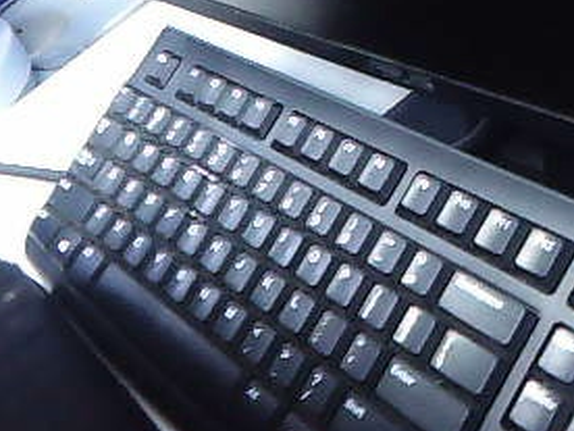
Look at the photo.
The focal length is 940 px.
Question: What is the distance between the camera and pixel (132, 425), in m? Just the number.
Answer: 0.41

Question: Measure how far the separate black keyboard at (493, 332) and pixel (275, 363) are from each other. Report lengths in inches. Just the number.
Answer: 4

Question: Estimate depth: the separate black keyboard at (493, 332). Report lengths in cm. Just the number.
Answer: 34

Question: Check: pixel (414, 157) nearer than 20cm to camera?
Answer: no

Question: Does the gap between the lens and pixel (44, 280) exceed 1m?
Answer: no

